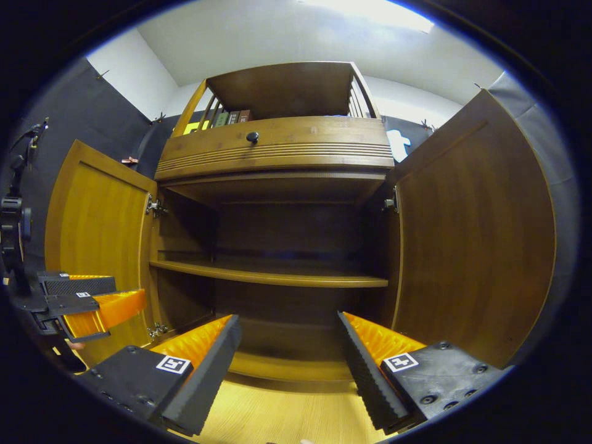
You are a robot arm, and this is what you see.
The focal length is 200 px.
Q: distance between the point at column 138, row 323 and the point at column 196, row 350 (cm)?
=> Straight line: 41.0 centimeters.
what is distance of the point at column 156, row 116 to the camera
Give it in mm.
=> Somewhere near 942 millimeters.
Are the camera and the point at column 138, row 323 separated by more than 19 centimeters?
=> yes
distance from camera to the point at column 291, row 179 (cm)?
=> It's roughly 38.5 centimeters from the lens.
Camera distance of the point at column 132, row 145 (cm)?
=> Somewhere near 76.6 centimeters.
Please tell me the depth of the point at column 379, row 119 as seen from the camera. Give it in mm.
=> 365 millimeters.
